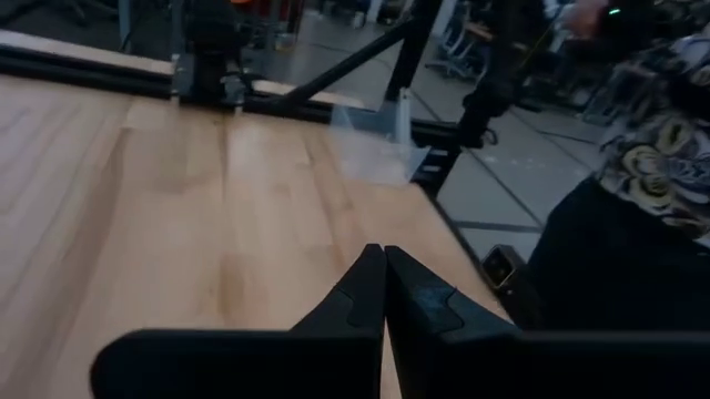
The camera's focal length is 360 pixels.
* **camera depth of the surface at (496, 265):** 47.2 cm
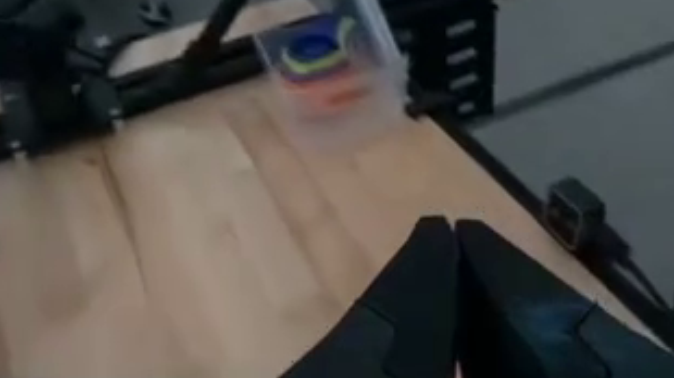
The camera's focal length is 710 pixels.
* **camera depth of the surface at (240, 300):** 61.7 cm
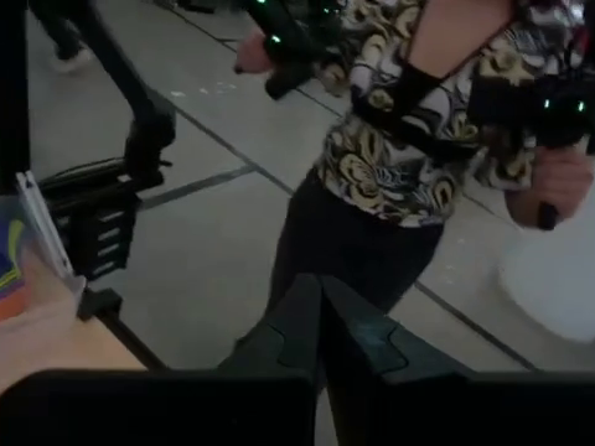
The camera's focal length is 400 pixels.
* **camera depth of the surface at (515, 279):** 257.1 cm
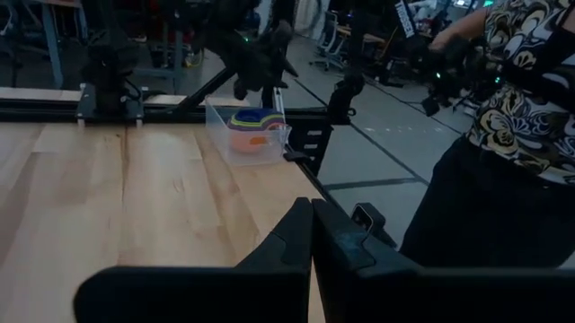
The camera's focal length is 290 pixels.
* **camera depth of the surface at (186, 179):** 51.5 cm
